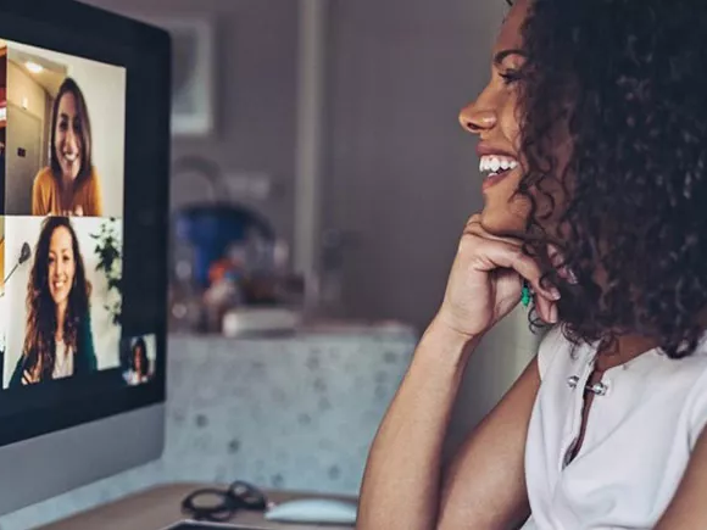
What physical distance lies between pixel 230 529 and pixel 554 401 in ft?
1.08

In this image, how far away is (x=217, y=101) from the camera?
522cm

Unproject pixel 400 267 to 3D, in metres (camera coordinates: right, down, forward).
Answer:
(0.18, 0.01, 4.99)

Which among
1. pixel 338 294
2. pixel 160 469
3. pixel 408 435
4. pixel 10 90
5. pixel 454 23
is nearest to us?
pixel 10 90

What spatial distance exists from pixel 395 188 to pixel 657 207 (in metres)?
4.04

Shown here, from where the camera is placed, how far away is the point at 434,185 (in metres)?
4.66

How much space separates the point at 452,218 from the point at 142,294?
3.13m

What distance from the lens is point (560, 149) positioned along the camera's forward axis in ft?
3.29

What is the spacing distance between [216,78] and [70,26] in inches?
166

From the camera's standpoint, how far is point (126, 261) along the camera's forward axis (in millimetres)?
1176

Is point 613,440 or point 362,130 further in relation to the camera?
point 362,130

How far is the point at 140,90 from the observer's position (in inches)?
46.7

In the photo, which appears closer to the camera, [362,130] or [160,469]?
[160,469]

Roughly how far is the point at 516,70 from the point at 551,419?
0.31m

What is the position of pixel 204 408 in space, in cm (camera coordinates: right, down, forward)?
(-21, 20, 172)

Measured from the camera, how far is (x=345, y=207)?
5.14 metres

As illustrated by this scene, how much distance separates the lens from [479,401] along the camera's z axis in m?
1.70

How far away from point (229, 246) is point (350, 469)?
1.95 meters

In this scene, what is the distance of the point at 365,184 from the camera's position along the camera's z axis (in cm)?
506

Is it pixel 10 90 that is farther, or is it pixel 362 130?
pixel 362 130

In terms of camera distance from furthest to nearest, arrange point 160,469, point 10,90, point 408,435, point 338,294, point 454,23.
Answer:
point 338,294, point 454,23, point 160,469, point 408,435, point 10,90

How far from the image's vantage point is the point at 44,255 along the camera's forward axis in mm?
1021

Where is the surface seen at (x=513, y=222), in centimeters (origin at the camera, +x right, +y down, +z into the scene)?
(14, -4, 115)
